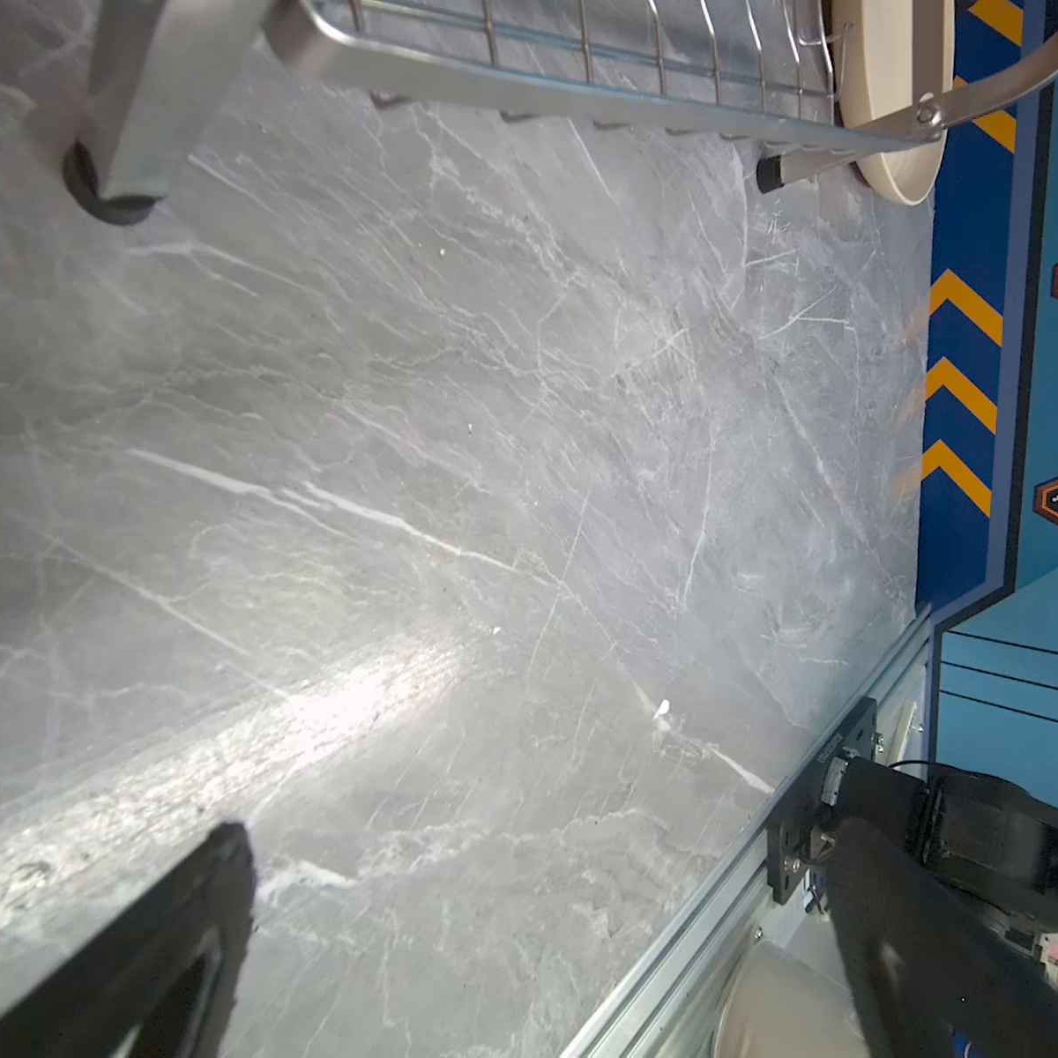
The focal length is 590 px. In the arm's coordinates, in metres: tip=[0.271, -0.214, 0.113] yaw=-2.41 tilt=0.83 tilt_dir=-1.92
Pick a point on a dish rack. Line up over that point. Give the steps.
Dish rack: pixel (711, 68)
Going straight down, the gripper lands at: (284, 684)
Gap right in the image: about 0.207 m
Gap up in the image: about 0.229 m
Image right, in the arm's axes = (cos(yaw), sin(yaw)) = (cos(-2.41), sin(-2.41)) = (-0.744, -0.668)
Image up, in the arm's axes = (-sin(yaw), cos(yaw)) = (0.668, -0.744)
Move = gap right * image right + gap up * image up = 0.207 * (-0.744, -0.668) + 0.229 * (0.668, -0.744) = (-0.001, -0.309) m
New position = tip + move = (0.271, -0.214) + (-0.001, -0.309) = (0.270, -0.523) m
Distance to move = sqrt((-0.001)^2 + (-0.309)^2) = 0.309 m
Already lined up (within 0.02 m)? 0.309 >= 0.02, so no
